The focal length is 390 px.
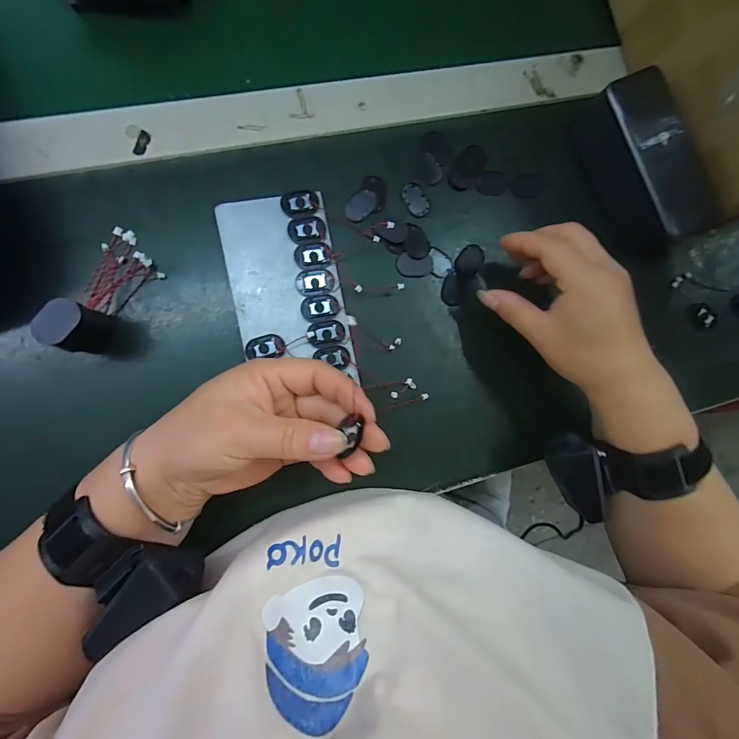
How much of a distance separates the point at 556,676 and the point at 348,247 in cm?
28.6

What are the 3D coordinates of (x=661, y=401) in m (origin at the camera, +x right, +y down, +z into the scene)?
(0.189, 0.021, 0.252)

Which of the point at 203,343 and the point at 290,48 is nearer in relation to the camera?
the point at 203,343

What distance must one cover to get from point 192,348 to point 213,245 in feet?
0.254

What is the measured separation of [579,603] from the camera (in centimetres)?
21.1

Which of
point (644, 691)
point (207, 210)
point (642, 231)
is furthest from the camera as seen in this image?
point (642, 231)

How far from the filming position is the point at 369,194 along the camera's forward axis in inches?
12.13

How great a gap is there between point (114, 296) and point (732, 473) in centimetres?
174.5

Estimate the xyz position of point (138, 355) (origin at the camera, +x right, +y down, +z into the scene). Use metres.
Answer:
(-0.169, -0.010, 0.284)

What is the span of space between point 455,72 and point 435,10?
0.329 ft

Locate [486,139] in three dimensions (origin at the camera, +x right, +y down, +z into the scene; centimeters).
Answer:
(9.6, -18.9, 32.1)

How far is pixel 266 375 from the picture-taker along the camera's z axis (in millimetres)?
219

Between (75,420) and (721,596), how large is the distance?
0.452m

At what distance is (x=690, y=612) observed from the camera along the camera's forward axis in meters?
0.237

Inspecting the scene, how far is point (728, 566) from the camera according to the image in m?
0.249

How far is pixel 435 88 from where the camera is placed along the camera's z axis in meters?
0.321

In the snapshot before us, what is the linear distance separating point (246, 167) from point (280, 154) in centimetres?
2.8

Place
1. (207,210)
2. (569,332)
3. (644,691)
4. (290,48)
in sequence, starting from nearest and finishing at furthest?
(644,691) → (569,332) → (207,210) → (290,48)

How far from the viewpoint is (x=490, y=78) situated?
1.088 feet

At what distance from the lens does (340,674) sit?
195 mm

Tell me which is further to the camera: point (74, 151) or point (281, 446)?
point (74, 151)

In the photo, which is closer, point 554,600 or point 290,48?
point 554,600

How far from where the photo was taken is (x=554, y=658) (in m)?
0.188
